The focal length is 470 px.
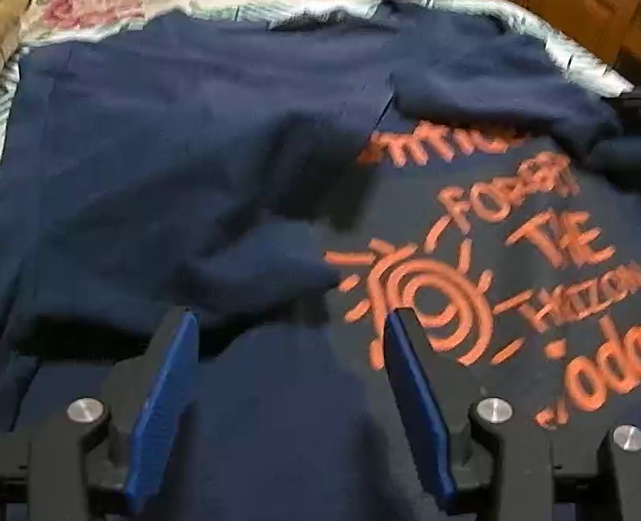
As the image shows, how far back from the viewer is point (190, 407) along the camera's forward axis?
0.140 meters

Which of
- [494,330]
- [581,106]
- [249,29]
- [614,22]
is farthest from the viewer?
[614,22]

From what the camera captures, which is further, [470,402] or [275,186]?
[275,186]

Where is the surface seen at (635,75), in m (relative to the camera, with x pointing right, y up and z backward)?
(0.944, 0.505, -1.091)

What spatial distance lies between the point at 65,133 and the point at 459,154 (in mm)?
205

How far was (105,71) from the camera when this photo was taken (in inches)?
9.54

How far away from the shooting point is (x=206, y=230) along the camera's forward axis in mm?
160

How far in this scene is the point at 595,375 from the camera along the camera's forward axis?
0.165m

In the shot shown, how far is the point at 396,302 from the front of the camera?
7.08 inches

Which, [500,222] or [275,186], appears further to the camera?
[500,222]

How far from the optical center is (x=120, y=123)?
8.27 inches

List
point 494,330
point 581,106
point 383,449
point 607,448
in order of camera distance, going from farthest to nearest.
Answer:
point 581,106
point 494,330
point 383,449
point 607,448

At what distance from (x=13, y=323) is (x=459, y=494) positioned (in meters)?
0.140

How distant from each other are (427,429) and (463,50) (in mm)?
316

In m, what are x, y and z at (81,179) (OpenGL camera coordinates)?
(-0.099, 0.031, -0.177)

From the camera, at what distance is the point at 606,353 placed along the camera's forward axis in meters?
0.172

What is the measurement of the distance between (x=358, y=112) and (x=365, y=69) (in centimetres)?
11.6

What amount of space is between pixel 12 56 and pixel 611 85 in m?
0.497

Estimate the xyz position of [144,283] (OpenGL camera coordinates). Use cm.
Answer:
(-6.0, -0.9, -15.3)

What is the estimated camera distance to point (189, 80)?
248mm

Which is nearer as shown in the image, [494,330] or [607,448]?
[607,448]

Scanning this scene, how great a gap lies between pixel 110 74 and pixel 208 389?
198 millimetres

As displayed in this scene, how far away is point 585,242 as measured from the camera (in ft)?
0.696
